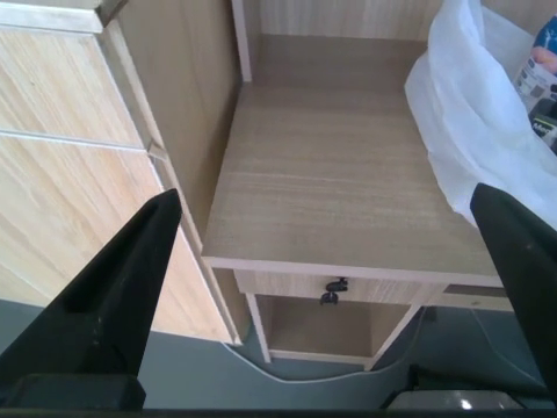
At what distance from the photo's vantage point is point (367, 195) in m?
0.506

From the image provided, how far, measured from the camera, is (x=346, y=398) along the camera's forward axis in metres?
1.009

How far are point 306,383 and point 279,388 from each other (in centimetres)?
7.6

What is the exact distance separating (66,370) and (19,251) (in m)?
0.795

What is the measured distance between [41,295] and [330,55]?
0.933 m

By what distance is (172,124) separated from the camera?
1.448 ft

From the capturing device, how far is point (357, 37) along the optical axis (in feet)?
2.333

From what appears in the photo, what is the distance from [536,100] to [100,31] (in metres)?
0.525

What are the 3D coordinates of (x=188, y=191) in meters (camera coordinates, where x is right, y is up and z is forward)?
(-0.121, 0.023, 0.514)

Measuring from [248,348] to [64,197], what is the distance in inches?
28.51

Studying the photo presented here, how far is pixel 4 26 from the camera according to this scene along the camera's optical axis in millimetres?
313

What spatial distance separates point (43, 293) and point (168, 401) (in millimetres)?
423

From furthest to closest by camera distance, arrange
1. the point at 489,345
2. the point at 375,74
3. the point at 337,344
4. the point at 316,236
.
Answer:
the point at 489,345 > the point at 337,344 > the point at 375,74 > the point at 316,236

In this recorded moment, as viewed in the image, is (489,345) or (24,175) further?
(489,345)

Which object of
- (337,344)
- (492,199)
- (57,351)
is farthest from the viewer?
(337,344)

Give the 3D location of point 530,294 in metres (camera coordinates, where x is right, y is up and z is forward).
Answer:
(0.064, -0.022, 0.097)

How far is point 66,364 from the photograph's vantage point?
7.1 centimetres

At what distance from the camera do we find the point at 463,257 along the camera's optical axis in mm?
453

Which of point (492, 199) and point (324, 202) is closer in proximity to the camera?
point (492, 199)

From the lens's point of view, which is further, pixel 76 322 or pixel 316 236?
pixel 316 236

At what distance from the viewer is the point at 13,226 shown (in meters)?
0.634

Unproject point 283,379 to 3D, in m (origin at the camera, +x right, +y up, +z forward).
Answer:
(0.011, -0.462, 1.036)

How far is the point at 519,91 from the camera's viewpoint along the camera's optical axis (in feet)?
1.730
